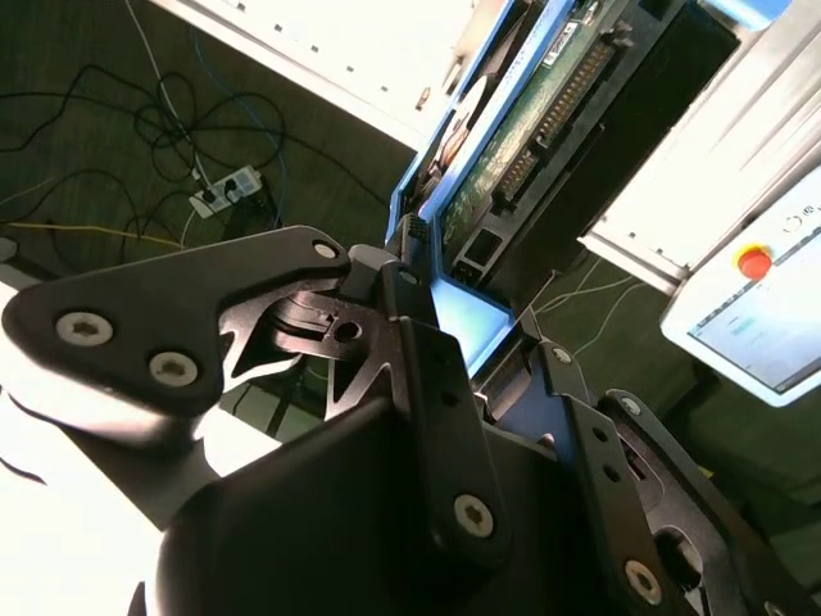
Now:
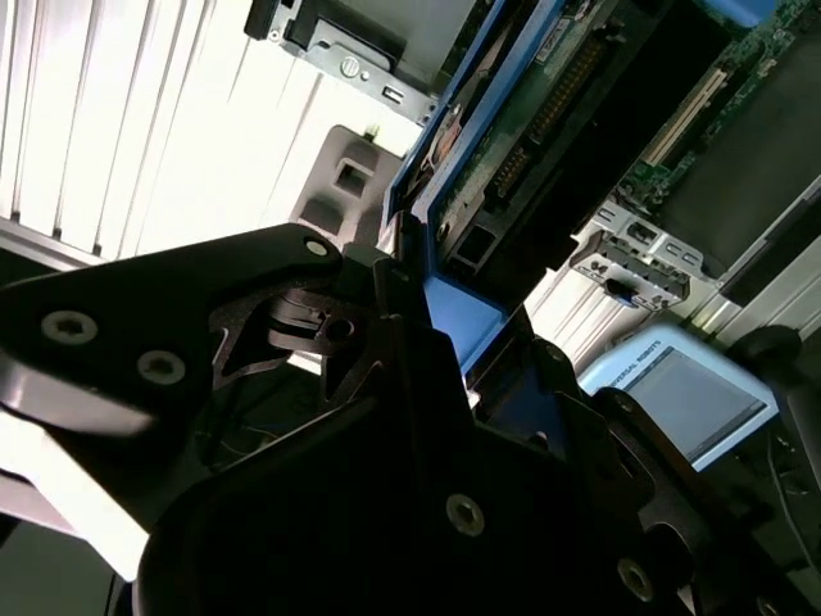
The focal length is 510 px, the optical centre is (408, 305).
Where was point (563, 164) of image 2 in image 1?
moved
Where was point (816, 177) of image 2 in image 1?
out of view
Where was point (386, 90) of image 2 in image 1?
out of view
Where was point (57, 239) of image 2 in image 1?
[240, 12]
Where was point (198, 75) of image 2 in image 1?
out of view
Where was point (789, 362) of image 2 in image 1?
out of view
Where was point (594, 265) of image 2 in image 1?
out of view
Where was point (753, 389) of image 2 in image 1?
out of view
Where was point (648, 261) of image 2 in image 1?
out of view
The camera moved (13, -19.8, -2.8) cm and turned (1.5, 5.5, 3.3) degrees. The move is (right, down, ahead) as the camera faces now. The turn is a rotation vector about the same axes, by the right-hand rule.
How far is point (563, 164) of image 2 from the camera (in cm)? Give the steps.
In image 1: it moved, so can't triangulate
Depth by eye ≈ 12.1 cm
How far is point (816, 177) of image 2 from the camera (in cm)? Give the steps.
In image 1: out of view, so can't triangulate
Depth by eye ≈ 30.5 cm
